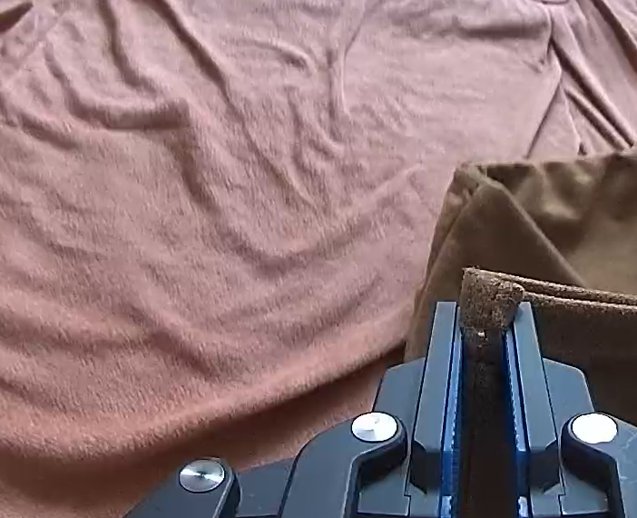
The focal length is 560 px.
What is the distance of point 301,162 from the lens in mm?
302

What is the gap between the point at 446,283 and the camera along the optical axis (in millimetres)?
230

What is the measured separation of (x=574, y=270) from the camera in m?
0.246

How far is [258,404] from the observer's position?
220 mm

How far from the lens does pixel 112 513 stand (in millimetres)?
200

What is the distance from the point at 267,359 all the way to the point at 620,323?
0.161m

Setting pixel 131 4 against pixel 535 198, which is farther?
pixel 131 4

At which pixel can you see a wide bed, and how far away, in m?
(200,50), 0.350 m

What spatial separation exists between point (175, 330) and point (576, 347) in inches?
6.97

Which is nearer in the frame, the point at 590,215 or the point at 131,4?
the point at 590,215

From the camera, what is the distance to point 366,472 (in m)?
0.077

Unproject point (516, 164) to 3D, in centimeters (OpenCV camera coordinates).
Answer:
(10.8, -5.1, 28.7)

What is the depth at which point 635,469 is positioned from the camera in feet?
0.211

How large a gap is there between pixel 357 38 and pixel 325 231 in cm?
16.9

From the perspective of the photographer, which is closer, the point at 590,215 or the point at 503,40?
the point at 590,215

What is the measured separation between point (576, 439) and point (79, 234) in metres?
0.252

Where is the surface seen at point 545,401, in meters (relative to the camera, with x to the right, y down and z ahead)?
(0.036, 0.024, 0.084)

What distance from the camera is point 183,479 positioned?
0.076 metres
